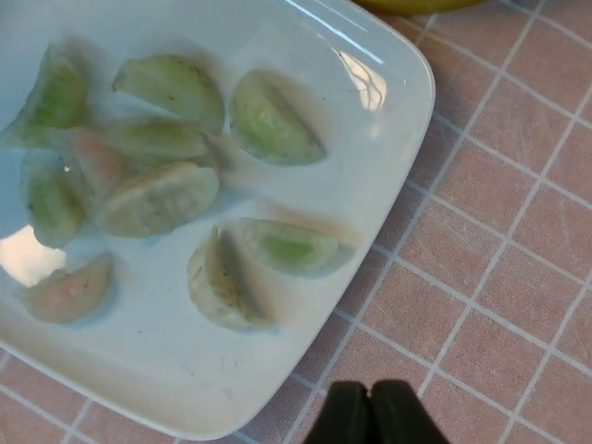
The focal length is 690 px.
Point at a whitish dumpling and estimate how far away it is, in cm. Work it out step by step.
Pixel: (218, 297)
Edge pixels: (196, 250), (242, 330)
Span in the image = sqrt((242 - 196)^2 + (330 - 250)^2) = 92 px
Actual span ≈ 4.6 cm
Distance = focal length * actual span / span in the image = 690 * 4.6 / 92 = 34.5 cm
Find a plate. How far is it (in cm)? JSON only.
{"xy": [188, 375], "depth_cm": 34.8}
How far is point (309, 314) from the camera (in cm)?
34.8
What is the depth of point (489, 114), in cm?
37.6
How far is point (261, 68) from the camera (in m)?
0.371
